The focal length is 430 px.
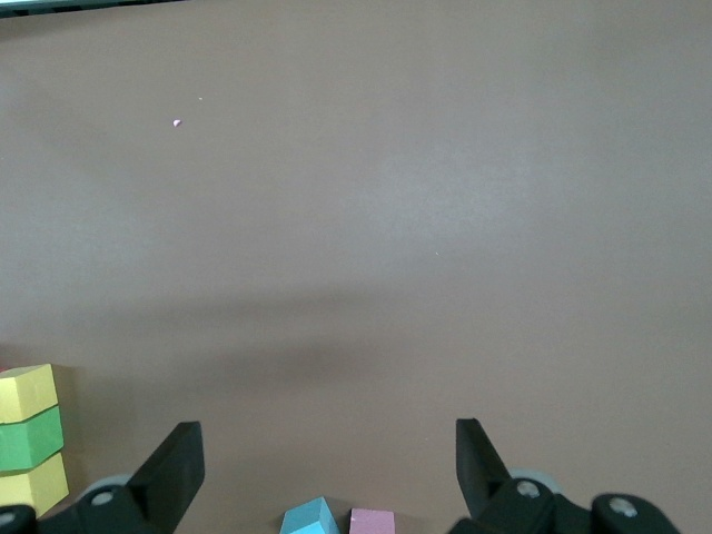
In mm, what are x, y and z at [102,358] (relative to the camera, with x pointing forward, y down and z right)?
(607, 128, -364)

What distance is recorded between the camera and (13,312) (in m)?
0.61

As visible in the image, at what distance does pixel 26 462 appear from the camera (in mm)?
556

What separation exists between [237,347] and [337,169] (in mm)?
280

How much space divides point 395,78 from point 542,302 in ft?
1.16

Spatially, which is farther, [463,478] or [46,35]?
[46,35]

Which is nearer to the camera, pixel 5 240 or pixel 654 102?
pixel 654 102

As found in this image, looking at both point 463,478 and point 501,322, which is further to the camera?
point 501,322

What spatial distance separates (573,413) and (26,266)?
0.79 meters

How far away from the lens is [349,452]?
0.60 m

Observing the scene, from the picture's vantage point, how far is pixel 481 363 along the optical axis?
1.918 feet

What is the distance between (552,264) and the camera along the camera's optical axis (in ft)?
1.87

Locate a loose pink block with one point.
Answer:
(373, 521)

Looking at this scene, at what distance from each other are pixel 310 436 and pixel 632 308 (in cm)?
47.0

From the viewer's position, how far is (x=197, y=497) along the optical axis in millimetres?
615

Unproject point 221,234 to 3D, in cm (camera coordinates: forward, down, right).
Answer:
(58.7, -4.7, -18.7)

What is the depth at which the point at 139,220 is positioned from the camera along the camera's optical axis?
59.0 cm

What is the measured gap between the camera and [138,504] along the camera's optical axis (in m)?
0.11
